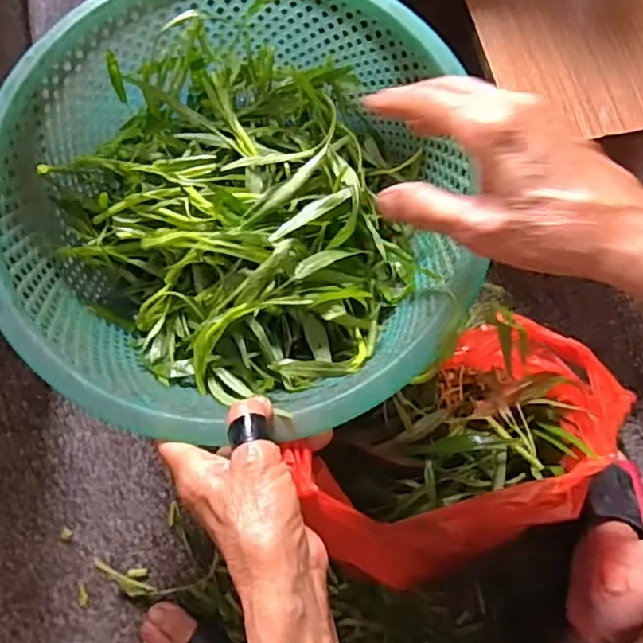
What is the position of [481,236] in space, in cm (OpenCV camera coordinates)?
(7.3, -4.0, 27.3)

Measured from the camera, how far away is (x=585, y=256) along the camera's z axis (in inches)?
9.80

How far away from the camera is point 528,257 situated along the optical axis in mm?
263

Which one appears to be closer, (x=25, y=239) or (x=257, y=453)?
(x=257, y=453)

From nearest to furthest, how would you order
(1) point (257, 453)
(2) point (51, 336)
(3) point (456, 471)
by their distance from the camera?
(1) point (257, 453) < (2) point (51, 336) < (3) point (456, 471)

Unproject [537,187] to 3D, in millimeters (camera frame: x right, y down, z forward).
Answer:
(92, -58, 252)

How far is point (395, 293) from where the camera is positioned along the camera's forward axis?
1.572ft

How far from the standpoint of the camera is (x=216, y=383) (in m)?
0.448

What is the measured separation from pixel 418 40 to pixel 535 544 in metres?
0.508

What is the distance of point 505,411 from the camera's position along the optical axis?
1.794 feet

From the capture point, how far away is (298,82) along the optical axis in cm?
47.8

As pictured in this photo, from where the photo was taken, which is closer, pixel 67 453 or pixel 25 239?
pixel 25 239

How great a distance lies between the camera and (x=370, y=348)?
43.6cm

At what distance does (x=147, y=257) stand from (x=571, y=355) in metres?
0.362

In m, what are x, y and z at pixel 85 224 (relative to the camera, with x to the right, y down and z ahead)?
(-0.188, -0.079, 0.464)

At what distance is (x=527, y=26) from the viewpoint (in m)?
0.568

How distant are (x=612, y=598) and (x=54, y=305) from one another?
52.7cm

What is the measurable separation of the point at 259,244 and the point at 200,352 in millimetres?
93

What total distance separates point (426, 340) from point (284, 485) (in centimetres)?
12.6

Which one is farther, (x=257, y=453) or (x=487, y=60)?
(x=487, y=60)

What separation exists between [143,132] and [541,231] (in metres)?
0.362

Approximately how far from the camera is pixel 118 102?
47.7 centimetres

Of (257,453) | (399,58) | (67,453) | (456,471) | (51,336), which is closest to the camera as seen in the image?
(257,453)
